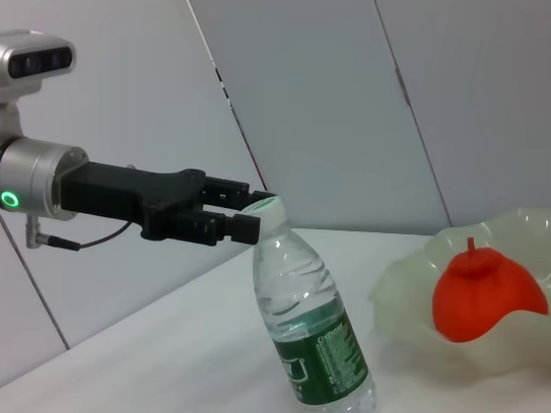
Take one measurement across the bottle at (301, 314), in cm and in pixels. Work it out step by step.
Real span ~ 5.8 cm
Edge pixels: (267, 328), (341, 299)
Span in pixels = sqrt((341 - 267)**2 + (328 - 299)**2) = 79 px
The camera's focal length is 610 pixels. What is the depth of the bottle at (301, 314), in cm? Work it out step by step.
Distance = focal length * real span / span in pixels = 610 * 5.8 / 79 = 44.8 cm
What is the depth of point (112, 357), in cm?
79.1
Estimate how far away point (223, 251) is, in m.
1.029
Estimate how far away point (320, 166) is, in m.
0.920
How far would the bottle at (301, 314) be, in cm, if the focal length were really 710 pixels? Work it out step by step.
Distance = focal length * real span / span in pixels = 710 * 5.8 / 79 = 52.1 cm
